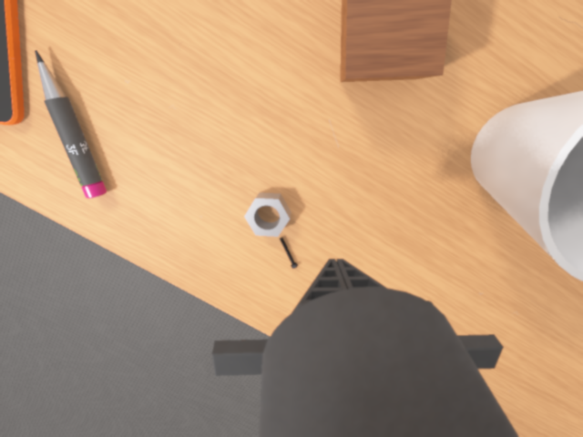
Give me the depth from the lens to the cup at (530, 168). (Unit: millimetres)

132

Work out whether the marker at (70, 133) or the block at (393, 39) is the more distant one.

marker

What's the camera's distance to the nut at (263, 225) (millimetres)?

226

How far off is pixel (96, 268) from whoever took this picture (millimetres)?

1334

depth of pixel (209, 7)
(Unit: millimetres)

190

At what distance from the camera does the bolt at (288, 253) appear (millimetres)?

236

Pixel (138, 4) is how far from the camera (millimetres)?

192

